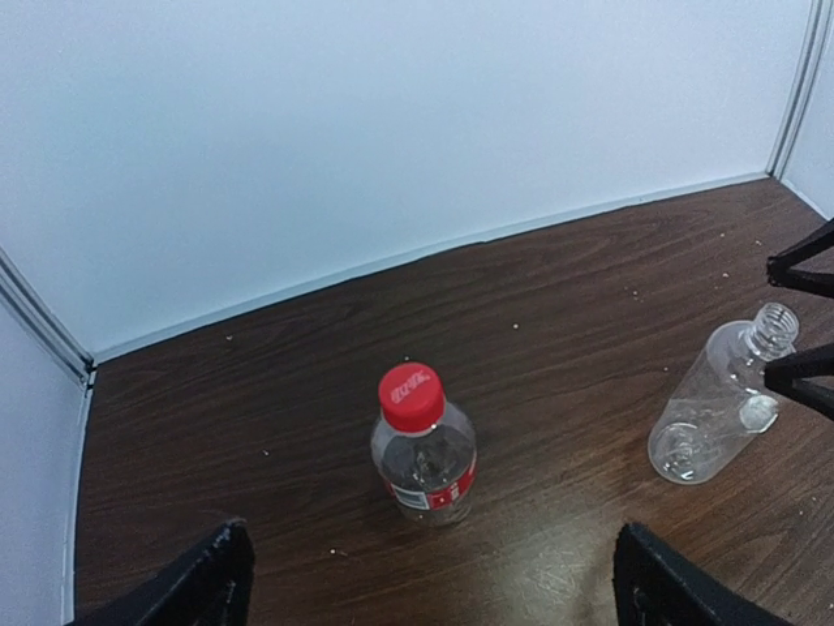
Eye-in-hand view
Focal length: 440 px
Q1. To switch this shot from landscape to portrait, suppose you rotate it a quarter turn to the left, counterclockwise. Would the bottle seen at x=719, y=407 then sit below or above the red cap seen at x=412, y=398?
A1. above

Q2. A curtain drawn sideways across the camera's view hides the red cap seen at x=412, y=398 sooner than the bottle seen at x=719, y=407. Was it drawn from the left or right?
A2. left

